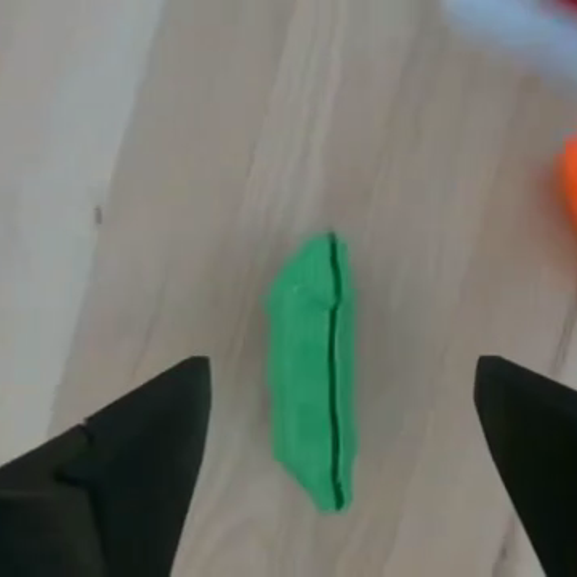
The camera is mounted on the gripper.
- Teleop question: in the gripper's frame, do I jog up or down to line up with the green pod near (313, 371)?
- Down
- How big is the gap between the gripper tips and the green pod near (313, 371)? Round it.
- About 0.07 m
